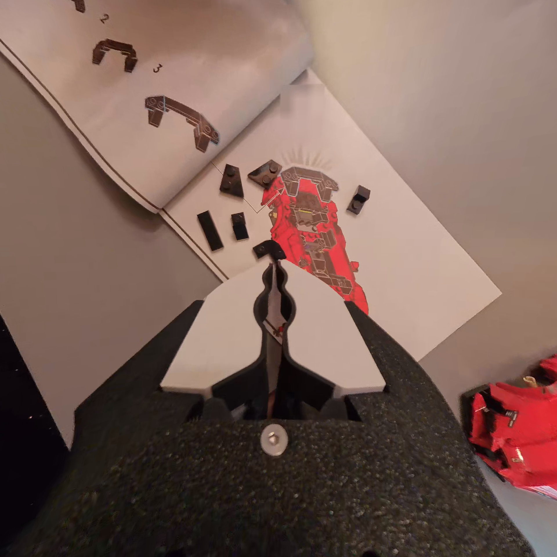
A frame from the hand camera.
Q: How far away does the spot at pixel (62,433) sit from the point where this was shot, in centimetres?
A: 16.2 centimetres
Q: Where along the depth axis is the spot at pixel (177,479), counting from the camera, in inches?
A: 1.7 inches
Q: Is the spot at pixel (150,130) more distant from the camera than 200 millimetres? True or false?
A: false
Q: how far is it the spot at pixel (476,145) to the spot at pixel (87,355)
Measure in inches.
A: 11.2 inches
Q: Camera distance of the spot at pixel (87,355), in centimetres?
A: 15.7 centimetres
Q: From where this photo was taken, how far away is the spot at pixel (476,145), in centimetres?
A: 14.3 centimetres
